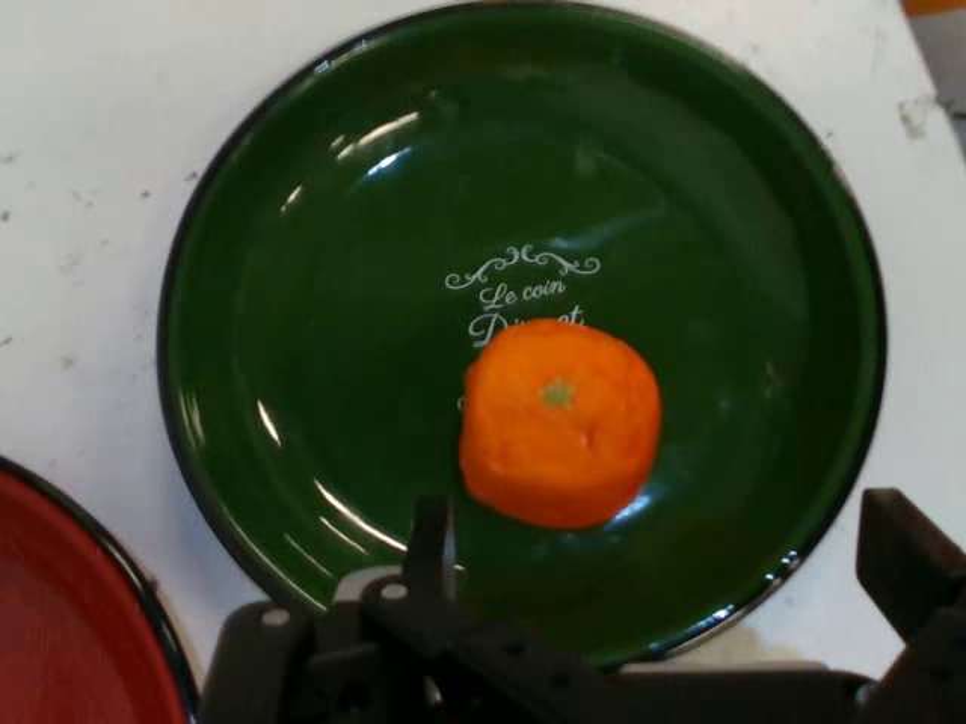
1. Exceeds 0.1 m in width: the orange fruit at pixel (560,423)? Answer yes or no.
No.
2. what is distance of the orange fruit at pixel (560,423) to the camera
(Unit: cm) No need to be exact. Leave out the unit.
25
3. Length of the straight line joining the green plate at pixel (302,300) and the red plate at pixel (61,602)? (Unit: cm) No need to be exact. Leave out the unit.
12
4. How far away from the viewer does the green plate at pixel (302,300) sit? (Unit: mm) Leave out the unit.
315
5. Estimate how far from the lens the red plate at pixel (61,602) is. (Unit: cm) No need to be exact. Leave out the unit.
28
